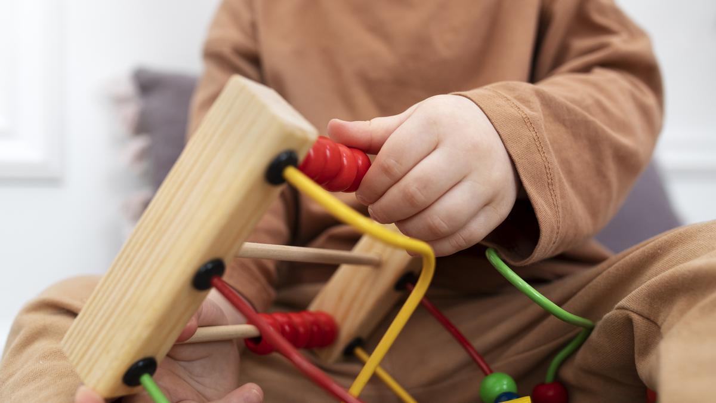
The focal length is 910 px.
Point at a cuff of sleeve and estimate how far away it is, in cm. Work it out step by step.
Pixel: (533, 174)
Endpoints: (505, 82), (537, 260)
Apparent span = sqrt((537 - 505)**2 + (260 - 82)**2) = 181 px
True span ~ 8.4 cm
Distance from the camera = focal length * true span / apparent span = 910 * 8.4 / 181 = 42.2 cm
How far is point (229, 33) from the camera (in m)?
0.638
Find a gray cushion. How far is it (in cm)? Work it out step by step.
Pixel: (172, 138)
Endpoints: (142, 111), (675, 220)
Apparent span = sqrt((675 - 142)**2 + (220 - 111)**2) = 544 px
True span ~ 43.5 cm
Distance from the camera = focal length * true span / apparent span = 910 * 43.5 / 544 = 72.8 cm
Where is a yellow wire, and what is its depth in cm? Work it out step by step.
Pixel: (386, 239)
Endpoints: (294, 168), (400, 331)
Apparent span = sqrt((400 - 294)**2 + (331 - 168)**2) = 194 px
True span ~ 7.2 cm
Distance from the camera = focal length * true span / apparent span = 910 * 7.2 / 194 = 33.8 cm
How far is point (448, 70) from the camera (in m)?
0.583
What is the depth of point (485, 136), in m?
0.402
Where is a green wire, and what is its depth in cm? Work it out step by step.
Pixel: (548, 309)
Endpoints: (493, 249), (576, 349)
Apparent span = sqrt((576 - 493)**2 + (349 - 249)**2) = 130 px
True span ~ 5.9 cm
Distance from the camera = focal length * true span / apparent span = 910 * 5.9 / 130 = 41.3 cm
